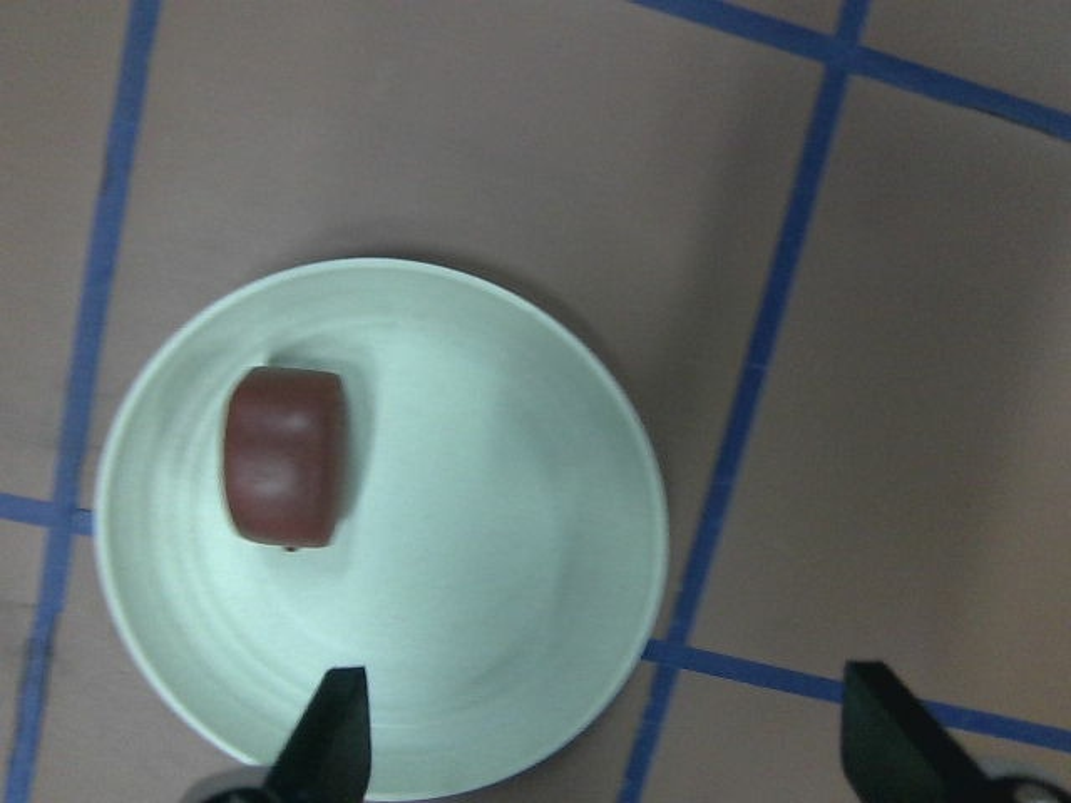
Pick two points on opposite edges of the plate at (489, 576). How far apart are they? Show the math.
Physical size ≈ 20.0 cm
Edge pixels: (106, 443), (656, 607)
Size in the image = √((656 − 106)² + (607 − 443)²) = 574 px
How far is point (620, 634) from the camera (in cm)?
29.0
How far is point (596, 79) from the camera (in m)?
0.280
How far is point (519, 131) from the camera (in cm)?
28.1
